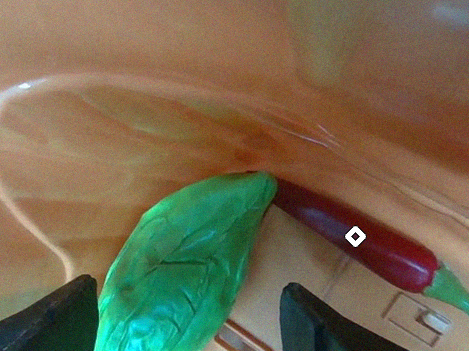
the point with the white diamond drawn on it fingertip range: 0.057 m
